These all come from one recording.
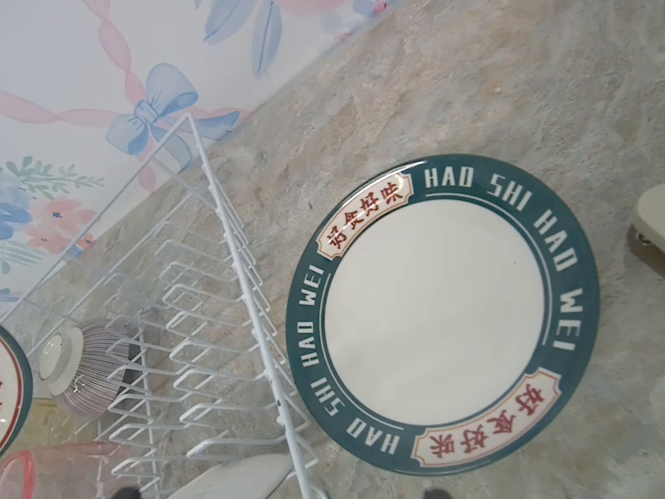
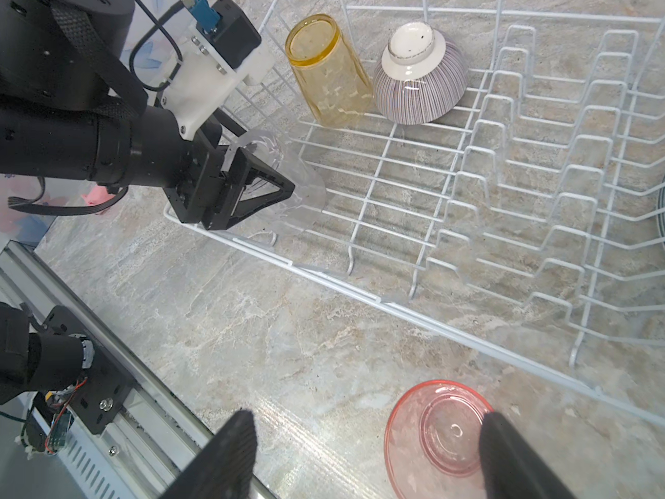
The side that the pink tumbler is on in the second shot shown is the right.
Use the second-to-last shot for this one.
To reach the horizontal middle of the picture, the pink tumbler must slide right.
